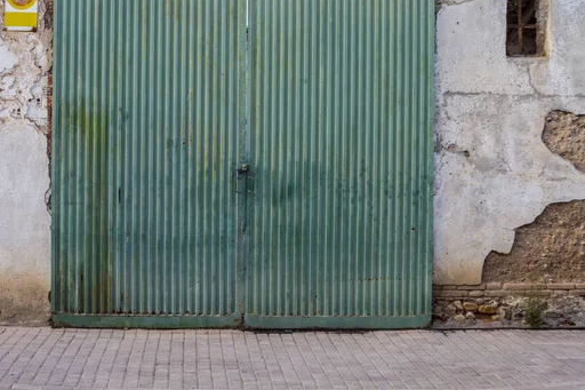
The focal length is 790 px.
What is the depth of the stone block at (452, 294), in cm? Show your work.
Opposite edges: (435, 294), (468, 294)
True size: about 28.2 cm
Apparent size = 468 - 435 = 33 px
Depth = focal length * true size / apparent size = 790 * 28.2 / 33 = 675.1 cm
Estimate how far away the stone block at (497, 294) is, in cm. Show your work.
Opposite edges: (484, 293), (511, 293)
True size: about 23.1 cm
Apparent size = 511 - 484 = 27 px
Depth = focal length * true size / apparent size = 790 * 23.1 / 27 = 675.9 cm
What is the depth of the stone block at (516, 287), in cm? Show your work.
Opposite edges: (503, 287), (533, 287)
True size: about 25.0 cm
Apparent size = 533 - 503 = 30 px
Depth = focal length * true size / apparent size = 790 * 25.0 / 30 = 658.3 cm
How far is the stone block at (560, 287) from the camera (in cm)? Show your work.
Opposite edges: (547, 287), (577, 287)
True size: about 26.6 cm
Apparent size = 577 - 547 = 30 px
Depth = focal length * true size / apparent size = 790 * 26.6 / 30 = 700.5 cm
